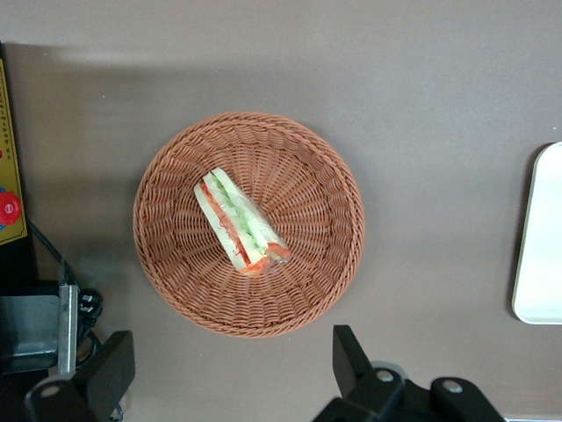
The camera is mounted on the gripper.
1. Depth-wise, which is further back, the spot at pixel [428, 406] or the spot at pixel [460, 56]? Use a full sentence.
As for the spot at pixel [428, 406] and the spot at pixel [460, 56], the farther away is the spot at pixel [460, 56].
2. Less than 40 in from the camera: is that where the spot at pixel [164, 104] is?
yes
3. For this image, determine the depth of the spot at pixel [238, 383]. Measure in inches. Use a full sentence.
From where the picture was taken, the spot at pixel [238, 383] is about 21.2 in away.
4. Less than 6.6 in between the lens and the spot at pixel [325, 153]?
no
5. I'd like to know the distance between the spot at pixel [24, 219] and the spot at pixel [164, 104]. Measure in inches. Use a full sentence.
The distance of the spot at pixel [24, 219] from the spot at pixel [164, 104] is about 9.9 in.
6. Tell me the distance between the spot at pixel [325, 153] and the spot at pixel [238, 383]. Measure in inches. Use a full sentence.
A string stretched from the spot at pixel [325, 153] to the spot at pixel [238, 383] would measure 15.2 in.
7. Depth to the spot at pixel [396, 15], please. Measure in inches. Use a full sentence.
In this image, the depth of the spot at pixel [396, 15] is roughly 16.9 in.
